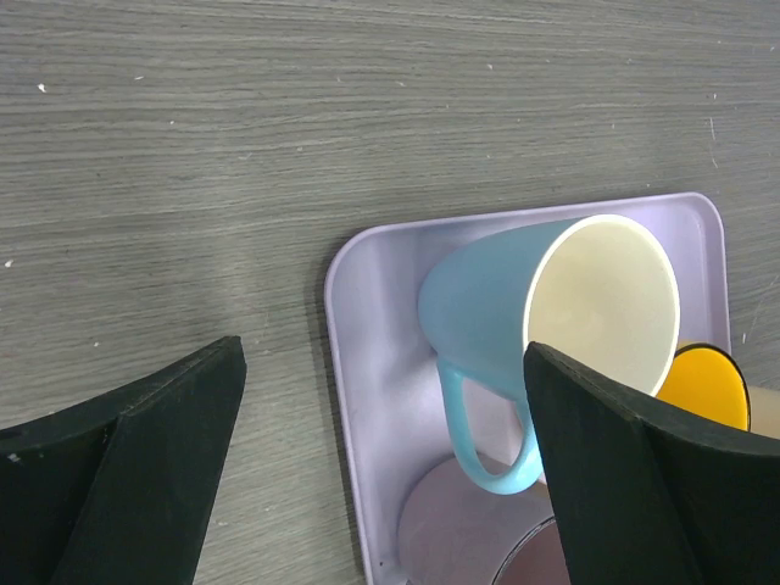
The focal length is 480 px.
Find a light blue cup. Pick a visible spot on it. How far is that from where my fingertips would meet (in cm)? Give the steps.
Where the fingertips would meet: pixel (383, 349), depth ≈ 14.9 cm
Light blue cup: pixel (586, 287), depth ≈ 21.9 cm
Forward = object depth - fingertip depth = 21.9 - 14.9 = 7.0 cm
Right of the fingertips ≈ 9.2 cm
Down from the fingertips ≈ -2.1 cm
Distance = sqrt(forward^2 + right^2 + down^2) = sqrt(7.0^2 + 9.2^2 + (-2.1)^2) = 11.7 cm
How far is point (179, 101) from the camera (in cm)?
21.3
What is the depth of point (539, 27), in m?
0.29
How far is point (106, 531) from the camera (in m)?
0.08
